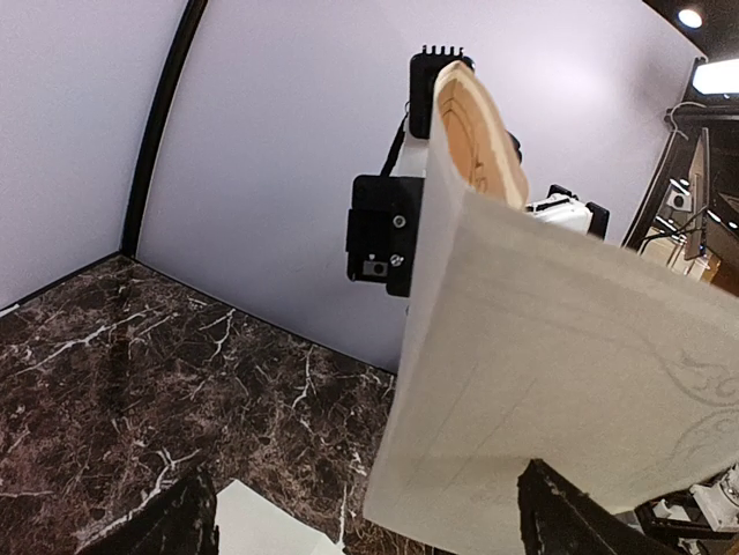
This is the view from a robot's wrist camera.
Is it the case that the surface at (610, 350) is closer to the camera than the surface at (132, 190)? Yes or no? yes
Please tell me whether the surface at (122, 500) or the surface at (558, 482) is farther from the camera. the surface at (122, 500)
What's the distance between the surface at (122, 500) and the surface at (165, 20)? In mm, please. 797mm
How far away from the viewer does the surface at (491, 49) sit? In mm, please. 617mm
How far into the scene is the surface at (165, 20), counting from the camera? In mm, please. 595mm
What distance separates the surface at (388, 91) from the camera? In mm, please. 670mm
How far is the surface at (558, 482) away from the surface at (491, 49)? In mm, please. 742mm
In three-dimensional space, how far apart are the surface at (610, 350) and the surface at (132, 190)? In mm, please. 916mm
